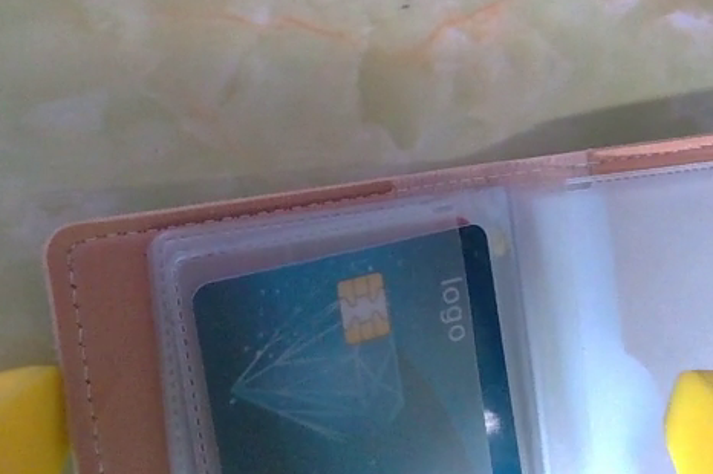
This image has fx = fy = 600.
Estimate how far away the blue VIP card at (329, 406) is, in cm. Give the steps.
Physical size ≈ 5.4 cm
Edges: (213, 424), (507, 381)
Apparent size = √((507 - 213)² + (424 - 381)²) = 297 px
Depth = focal length × physical size / apparent size = 600 × 5.4 / 297 = 10.9 cm
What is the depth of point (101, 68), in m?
0.100
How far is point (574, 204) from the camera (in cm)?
11.6
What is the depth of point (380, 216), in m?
0.105
